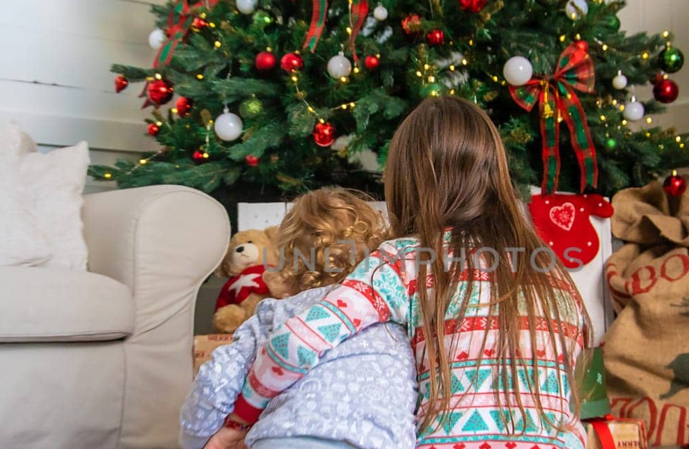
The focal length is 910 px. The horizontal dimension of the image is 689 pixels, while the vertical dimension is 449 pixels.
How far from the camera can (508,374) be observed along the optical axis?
112 cm

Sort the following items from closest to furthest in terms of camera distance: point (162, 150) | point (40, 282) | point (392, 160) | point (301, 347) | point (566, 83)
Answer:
point (301, 347), point (392, 160), point (40, 282), point (566, 83), point (162, 150)

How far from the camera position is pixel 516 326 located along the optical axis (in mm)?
1129

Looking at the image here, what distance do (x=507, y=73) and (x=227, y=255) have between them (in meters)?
0.79

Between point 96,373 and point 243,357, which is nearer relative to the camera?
point 243,357

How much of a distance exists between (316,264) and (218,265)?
2.86 ft

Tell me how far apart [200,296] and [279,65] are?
31.2 inches

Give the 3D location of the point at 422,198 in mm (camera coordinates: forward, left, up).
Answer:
(1237, -106, 36)

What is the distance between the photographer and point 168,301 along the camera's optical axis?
202cm

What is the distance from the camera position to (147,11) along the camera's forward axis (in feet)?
10.5

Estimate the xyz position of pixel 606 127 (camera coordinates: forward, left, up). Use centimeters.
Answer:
(226, -66, 25)

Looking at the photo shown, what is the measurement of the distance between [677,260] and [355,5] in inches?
38.1

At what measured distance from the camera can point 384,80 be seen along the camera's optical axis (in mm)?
2208

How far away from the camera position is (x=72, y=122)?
3008 mm

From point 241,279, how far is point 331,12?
2.41 ft

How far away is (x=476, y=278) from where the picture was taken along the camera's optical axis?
1.16 meters

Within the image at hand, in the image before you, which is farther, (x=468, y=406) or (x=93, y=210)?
(x=93, y=210)

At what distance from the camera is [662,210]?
2254 millimetres

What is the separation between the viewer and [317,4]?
2187mm

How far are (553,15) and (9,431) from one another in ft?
5.11

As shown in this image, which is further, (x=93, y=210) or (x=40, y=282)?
(x=93, y=210)

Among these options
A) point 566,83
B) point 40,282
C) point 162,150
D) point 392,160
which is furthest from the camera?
point 162,150

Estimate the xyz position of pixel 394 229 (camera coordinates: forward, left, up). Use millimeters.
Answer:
(1282, -70, -7)
